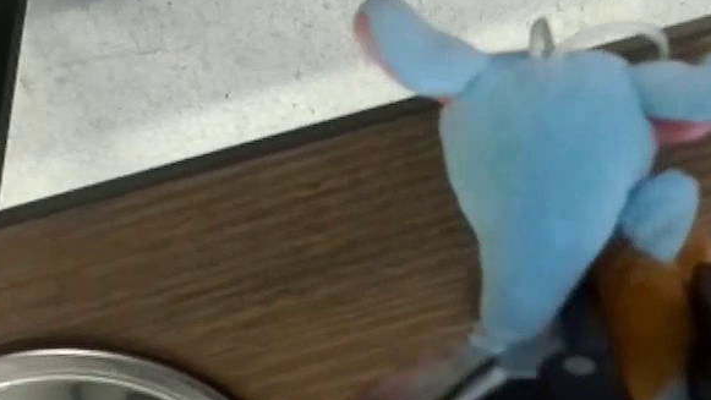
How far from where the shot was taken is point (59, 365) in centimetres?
20.5

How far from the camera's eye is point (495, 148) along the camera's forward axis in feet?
0.494

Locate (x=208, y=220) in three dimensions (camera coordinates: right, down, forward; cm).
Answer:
(-3.0, 0.4, 19.4)

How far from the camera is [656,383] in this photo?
0.120 m

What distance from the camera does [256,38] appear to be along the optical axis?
93.5 centimetres

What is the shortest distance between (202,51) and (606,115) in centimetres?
83.0

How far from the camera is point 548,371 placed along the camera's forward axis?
0.402 feet

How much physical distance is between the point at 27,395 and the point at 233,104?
2.511 feet

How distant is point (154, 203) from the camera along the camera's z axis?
19.4cm

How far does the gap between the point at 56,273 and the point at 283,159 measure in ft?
0.179

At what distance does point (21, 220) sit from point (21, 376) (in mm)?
34

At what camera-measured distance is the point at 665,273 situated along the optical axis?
0.492 ft

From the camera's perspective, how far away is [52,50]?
95.6cm

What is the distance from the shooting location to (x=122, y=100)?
38.12 inches

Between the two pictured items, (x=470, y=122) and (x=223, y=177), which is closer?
(x=470, y=122)

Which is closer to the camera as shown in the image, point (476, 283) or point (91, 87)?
point (476, 283)

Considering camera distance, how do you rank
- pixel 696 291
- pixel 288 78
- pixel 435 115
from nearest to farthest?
1. pixel 696 291
2. pixel 435 115
3. pixel 288 78

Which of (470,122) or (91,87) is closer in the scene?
(470,122)

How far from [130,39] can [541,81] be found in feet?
2.776

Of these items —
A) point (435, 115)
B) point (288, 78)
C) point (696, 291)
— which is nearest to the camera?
point (696, 291)

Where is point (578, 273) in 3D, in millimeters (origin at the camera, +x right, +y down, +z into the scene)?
(38, 12, 148)

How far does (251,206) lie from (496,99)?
6.3cm

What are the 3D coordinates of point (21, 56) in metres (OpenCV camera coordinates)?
(-0.325, -0.141, 0.960)
